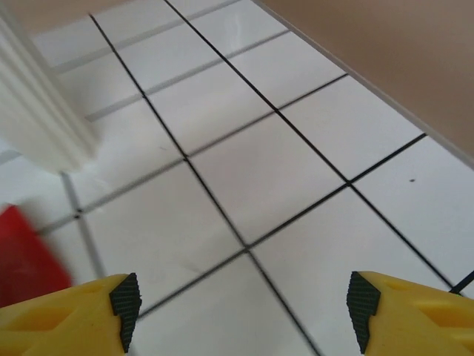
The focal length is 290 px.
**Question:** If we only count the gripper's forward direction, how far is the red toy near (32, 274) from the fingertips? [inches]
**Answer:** Close to 3.5 inches.

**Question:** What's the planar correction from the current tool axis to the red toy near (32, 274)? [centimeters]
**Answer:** Move the gripper 15.1 centimeters to the left and 8.1 centimeters down.

